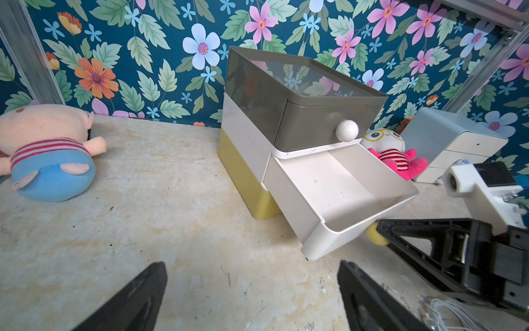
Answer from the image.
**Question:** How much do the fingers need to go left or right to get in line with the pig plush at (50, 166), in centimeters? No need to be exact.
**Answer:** 28 cm left

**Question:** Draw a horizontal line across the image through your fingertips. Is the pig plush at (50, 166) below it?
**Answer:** No

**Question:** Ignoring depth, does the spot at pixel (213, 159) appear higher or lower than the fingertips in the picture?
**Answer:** Higher

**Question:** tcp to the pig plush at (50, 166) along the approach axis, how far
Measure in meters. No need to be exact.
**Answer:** About 0.16 m

